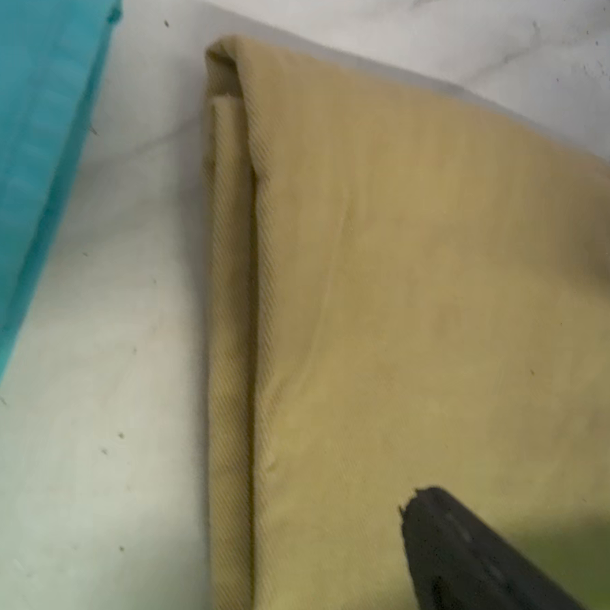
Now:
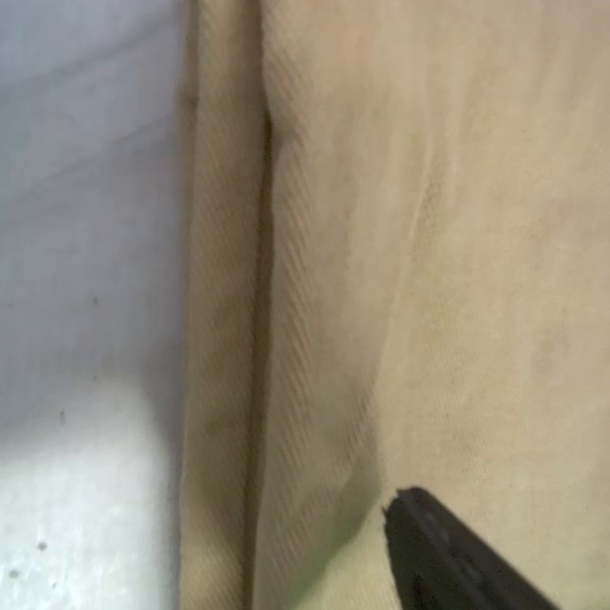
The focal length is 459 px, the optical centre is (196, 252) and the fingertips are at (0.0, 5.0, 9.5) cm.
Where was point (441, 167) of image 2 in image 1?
[354, 199]
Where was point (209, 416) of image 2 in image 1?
[225, 348]
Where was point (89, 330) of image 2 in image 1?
[151, 298]
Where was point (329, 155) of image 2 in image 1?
[288, 193]
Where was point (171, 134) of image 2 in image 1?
[199, 184]
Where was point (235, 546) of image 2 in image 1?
[243, 428]
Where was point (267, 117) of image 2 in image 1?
[254, 174]
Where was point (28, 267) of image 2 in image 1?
[117, 258]
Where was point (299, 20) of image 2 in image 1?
[266, 121]
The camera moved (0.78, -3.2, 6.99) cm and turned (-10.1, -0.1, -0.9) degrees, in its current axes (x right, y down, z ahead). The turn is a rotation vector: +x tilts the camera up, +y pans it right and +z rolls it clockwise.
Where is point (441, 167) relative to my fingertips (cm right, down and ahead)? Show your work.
Match in image 1: (354, 199)
Lens distortion: small
With the camera's turn undone = (354, 199) rotated by (10.1, 0.1, 0.9) degrees = (362, 117)
Disparity in x = 362 - 441 = -79 px
Pixels from centre = 362 - 196 = 166 px
Depth = (focal length * move right - pixels from centre * move ahead) / disparity = (459 * 0.78 - 166 * 6.99) / (-79) = (358.02 - 1160.34) / (-79) = -802.32 / (-79) = 10.2 cm
Right of the camera = (x - centre x) * depth / focal length = (441 - 196) * 10.2 / 459 = 5.4 cm
Down from the camera = (y - centre y) * depth / focal length = (167 - 252) * 10.2 / 459 = -1.9 cm
From the fingertips = (right, down, depth) - fingertips = (5.4, -1.9, 10.2) - (0.0, 5.0, 9.5) = (5.4, -6.9, 0.7) cm
Between the fingers? no
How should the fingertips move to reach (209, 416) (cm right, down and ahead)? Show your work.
Match in image 1: (225, 348)
Lens distortion: small
With the camera's turn undone = (225, 348) rotated by (10.1, 0.1, 0.9) degrees = (224, 266)
Disparity in y = 266 - 416 = -150 px
Pixels from centre = 266 - 252 = 14 px
Depth = (focal length * move down - pixels from centre * move ahead) / disparity = (459 * (-3.2) - 14 * 6.99) / (-150) = (-1468.8 - 97.86) / (-150) = -1566.66 / (-150) = 10.4 cm
Right of the camera ~ 0.3 cm
Down from the camera ~ 3.5 cm
From the fingertips = (right, down, depth) - fingertips = (0.3, 3.5, 10.4) - (0.0, 5.0, 9.5) = (0.3, -1.5, 0.9) cm
Between the fingers? no
